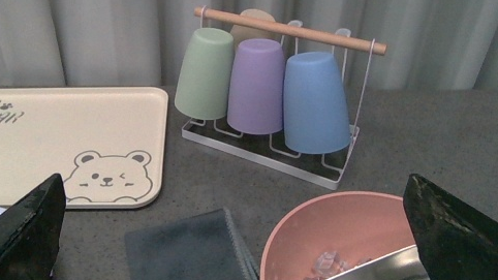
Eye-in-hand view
| the grey cloth seen at (191, 262) depth along approach from the gripper tips | 20.1 centimeters |
| the grey cloth seen at (191, 262) alignment move from the tool axis | 0.9 centimeters to the left; 29.4 centimeters down |
